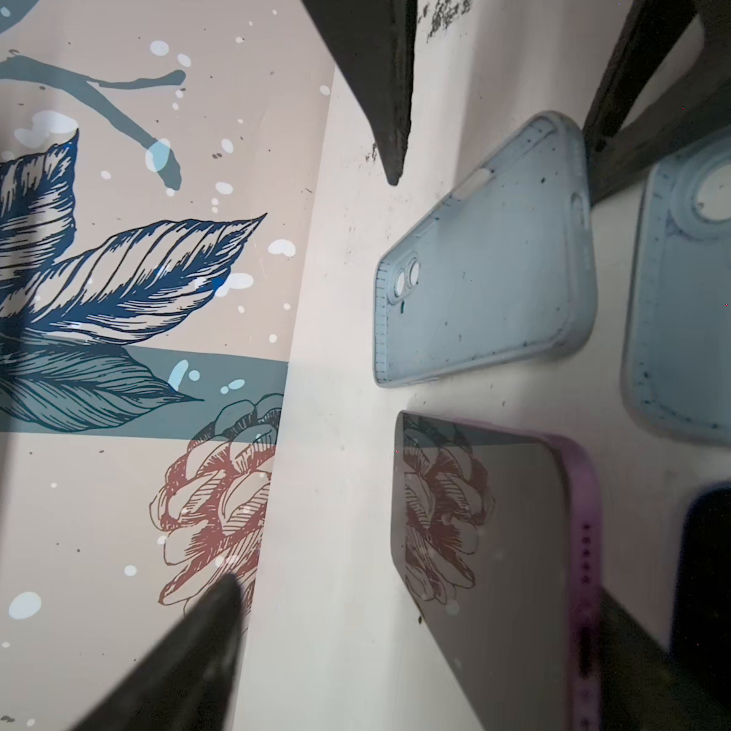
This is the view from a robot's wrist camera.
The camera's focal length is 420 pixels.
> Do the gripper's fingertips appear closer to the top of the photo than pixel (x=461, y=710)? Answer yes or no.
Yes.
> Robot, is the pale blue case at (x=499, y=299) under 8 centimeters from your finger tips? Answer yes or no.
no
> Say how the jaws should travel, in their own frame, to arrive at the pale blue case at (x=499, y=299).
It's 41 millimeters right, 29 millimeters up and 101 millimeters forward.
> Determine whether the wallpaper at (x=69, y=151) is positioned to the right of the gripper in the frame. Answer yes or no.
no
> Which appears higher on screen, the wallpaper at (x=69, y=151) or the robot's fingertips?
The wallpaper at (x=69, y=151) is higher in the frame.
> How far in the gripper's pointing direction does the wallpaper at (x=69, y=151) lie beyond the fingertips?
333 millimeters in the pointing direction.
